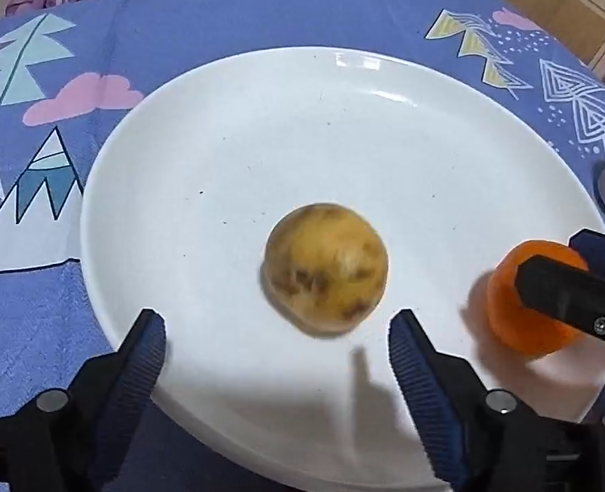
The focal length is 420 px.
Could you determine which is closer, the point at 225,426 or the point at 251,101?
the point at 225,426

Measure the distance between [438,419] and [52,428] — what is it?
77mm

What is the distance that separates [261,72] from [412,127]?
10.1 centimetres

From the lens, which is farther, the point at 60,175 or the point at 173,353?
the point at 60,175

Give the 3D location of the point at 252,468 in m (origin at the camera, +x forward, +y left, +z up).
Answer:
(0.106, 0.013, -0.062)

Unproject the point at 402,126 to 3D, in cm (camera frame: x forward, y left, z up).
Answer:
(25.5, -6.4, 7.4)

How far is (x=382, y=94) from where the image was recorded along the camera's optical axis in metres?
0.26

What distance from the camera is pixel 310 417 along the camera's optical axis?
14.5 cm

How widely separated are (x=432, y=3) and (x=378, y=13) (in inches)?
3.38

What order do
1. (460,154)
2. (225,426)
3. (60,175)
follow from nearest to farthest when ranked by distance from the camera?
(225,426)
(60,175)
(460,154)

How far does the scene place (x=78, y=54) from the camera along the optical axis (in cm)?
27.3

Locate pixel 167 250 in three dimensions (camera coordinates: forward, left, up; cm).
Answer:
(17.6, 5.8, -0.2)

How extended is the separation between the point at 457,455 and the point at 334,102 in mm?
226

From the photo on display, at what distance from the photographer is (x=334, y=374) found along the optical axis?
159 millimetres

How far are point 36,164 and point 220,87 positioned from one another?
0.12 meters

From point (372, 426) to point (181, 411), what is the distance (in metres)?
0.07

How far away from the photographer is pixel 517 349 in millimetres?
154

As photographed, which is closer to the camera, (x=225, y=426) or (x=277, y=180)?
(x=225, y=426)

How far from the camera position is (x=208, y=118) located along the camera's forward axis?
222 mm

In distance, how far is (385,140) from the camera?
9.77 inches

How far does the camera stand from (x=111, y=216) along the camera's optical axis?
0.16 metres

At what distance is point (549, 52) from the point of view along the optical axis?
371 mm

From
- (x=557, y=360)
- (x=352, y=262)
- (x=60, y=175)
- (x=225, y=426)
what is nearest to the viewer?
(x=225, y=426)
